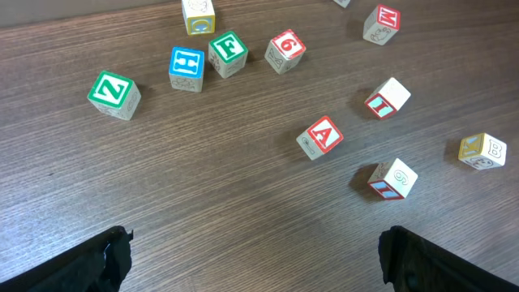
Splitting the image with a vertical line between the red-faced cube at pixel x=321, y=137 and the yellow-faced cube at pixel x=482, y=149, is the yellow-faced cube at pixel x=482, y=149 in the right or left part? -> Right
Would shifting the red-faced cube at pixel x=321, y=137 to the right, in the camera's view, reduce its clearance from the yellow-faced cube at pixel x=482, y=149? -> Yes
